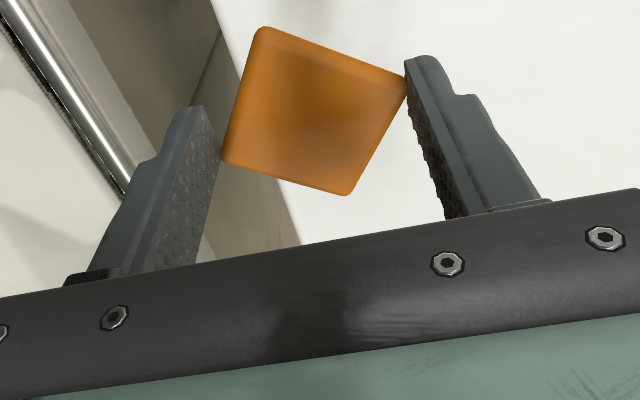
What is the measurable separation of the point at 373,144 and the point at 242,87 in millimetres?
48

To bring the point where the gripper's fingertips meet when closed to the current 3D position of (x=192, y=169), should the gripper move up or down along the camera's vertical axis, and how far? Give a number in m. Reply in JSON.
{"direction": "down", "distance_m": 0.023}

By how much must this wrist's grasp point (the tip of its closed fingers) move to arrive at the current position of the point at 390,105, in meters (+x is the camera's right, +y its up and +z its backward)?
(0.027, -0.001, 0.009)

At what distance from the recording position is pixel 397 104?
0.14 meters

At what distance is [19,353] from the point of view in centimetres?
6.5

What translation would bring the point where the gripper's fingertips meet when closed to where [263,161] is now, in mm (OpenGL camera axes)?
(-16, -18, -4)

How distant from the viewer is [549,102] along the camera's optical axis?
0.943ft

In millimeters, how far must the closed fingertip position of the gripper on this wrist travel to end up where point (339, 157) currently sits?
21

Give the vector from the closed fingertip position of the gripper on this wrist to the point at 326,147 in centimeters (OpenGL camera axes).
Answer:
(0.7, -1.3, -0.1)

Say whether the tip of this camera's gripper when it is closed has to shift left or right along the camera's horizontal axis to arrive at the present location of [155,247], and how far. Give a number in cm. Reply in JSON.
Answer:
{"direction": "left", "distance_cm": 3.3}

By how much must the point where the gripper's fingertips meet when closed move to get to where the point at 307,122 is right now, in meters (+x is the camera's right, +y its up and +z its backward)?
(0.000, -0.006, 0.006)

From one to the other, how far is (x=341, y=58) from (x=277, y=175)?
49 millimetres

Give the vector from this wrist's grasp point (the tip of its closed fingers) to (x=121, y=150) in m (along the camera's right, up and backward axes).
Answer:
(-0.095, -0.007, -0.067)

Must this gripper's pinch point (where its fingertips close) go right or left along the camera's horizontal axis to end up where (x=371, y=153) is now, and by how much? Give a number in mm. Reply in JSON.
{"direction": "right", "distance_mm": 23}

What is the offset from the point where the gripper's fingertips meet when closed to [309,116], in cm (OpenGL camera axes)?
(0.1, -0.4, 0.7)

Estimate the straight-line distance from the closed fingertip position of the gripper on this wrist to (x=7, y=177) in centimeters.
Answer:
11.1

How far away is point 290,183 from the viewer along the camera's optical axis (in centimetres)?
32.6

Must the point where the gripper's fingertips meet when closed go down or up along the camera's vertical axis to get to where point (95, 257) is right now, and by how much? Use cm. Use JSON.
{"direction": "down", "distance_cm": 4.5}

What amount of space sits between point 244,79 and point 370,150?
4.9 centimetres

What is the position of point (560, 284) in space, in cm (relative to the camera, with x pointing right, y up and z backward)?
(3.0, -1.1, -5.4)
